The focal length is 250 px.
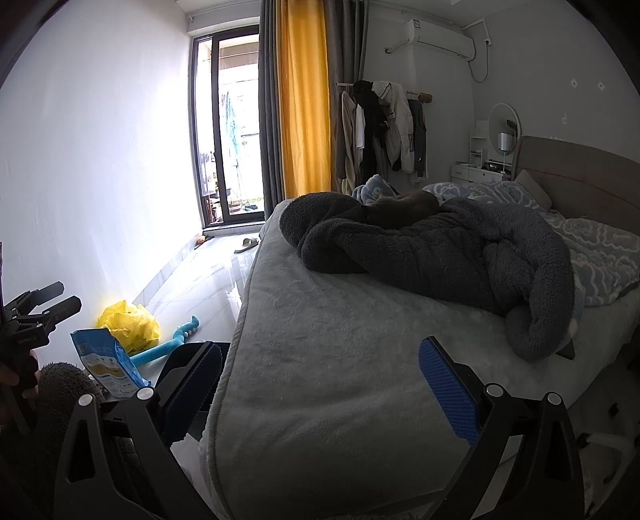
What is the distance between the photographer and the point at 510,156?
1.560 meters

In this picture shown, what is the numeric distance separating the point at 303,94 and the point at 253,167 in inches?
36.25

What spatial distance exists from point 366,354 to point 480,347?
0.634 ft

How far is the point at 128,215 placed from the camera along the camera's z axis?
1.106 meters

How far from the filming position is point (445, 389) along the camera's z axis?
0.081 meters

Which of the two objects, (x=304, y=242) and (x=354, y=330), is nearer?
(x=354, y=330)

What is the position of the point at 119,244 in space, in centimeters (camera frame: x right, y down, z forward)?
(-110.6, -14.1, 101.9)

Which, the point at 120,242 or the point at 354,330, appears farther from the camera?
the point at 120,242

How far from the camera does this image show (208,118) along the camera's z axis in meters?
1.976

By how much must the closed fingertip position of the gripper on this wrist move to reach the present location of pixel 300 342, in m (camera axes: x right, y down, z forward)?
(-0.030, 0.072, 0.228)

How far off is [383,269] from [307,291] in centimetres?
16.6

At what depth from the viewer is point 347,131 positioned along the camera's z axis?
1717mm

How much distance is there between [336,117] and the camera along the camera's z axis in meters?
1.725

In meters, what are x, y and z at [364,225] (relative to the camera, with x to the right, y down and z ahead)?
(0.100, -0.100, 0.537)

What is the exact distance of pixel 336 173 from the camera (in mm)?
1912

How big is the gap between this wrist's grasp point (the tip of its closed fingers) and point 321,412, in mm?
174

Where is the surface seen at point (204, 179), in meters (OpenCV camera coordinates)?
(-1.191, -0.937, 2.234)

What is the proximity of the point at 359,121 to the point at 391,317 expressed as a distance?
177.5 centimetres

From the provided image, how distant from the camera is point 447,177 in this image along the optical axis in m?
2.243

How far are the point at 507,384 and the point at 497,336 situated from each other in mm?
119

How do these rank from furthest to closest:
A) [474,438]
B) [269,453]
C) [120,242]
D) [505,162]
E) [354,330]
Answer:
[505,162], [120,242], [354,330], [269,453], [474,438]

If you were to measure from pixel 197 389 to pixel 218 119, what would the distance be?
103.72 inches

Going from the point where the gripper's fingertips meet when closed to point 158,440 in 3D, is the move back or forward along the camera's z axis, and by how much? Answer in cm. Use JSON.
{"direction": "back", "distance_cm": 8.6}

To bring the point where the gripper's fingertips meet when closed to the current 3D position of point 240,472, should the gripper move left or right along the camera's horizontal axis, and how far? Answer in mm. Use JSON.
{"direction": "left", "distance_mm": 82}

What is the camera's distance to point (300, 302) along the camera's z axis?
1.510 feet

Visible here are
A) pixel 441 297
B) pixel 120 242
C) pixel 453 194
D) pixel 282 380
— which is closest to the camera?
pixel 282 380
